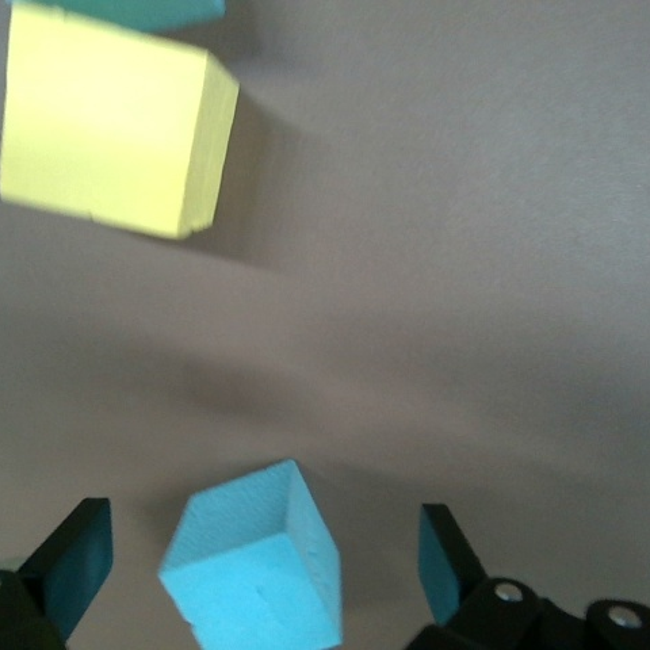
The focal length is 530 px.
Q: if the hand moves 3 centimeters straight ahead, does it still fall short of the light blue block located at 253,576
(Y/N)
A: Y
Q: lateral/vertical alignment correction for the light blue block located at 253,576
(in cm) Tell me briefly.
A: It needs 0.8 centimeters to the left and 4.3 centimeters down.
